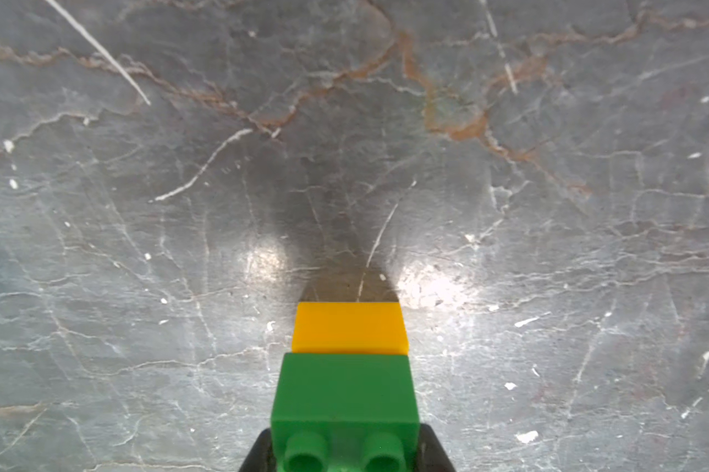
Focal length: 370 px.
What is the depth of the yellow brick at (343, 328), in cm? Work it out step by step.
Physical span ≈ 3.0 cm
Opposite edges: (294, 328), (405, 328)
Span in pixels = 405 − 294 = 111 px
Distance from the camera = focal length × physical span ÷ span in pixels = 370 × 3.0 ÷ 111 = 10.0 cm
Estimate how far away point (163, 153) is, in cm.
9.5
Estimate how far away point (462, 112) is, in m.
0.091
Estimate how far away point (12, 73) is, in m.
0.087
